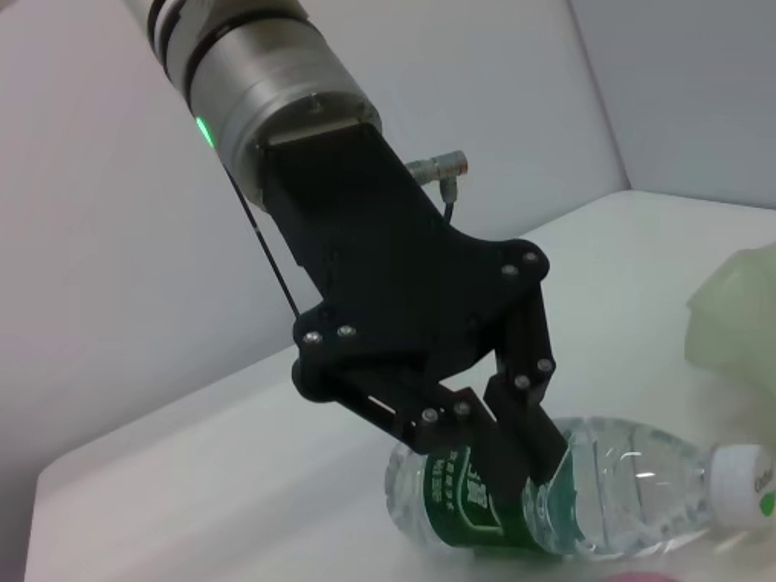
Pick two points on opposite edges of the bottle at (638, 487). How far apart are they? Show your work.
Actual span ≈ 17.7 cm
Opposite edges: (385, 487), (775, 487)
Span in pixels = 775 − 385 = 390 px
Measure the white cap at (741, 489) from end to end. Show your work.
Actual span ≈ 3.2 cm
Opposite edges: (741, 445), (741, 527)
Span in pixels = 527 − 445 = 82 px
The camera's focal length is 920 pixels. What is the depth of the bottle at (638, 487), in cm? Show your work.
Distance = focal length × actual span ÷ span in pixels = 920 × 17.7 ÷ 390 = 41.8 cm
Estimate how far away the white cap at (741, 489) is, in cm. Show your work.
Distance = focal length × actual span ÷ span in pixels = 920 × 3.2 ÷ 82 = 35.9 cm
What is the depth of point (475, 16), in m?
0.85
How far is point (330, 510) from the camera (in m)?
0.53
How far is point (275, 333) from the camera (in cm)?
87.4
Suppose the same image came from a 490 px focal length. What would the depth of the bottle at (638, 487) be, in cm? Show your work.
Distance = focal length × actual span ÷ span in pixels = 490 × 17.7 ÷ 390 = 22.2 cm
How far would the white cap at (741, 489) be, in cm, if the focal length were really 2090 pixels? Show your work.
Distance = focal length × actual span ÷ span in pixels = 2090 × 3.2 ÷ 82 = 81.6 cm
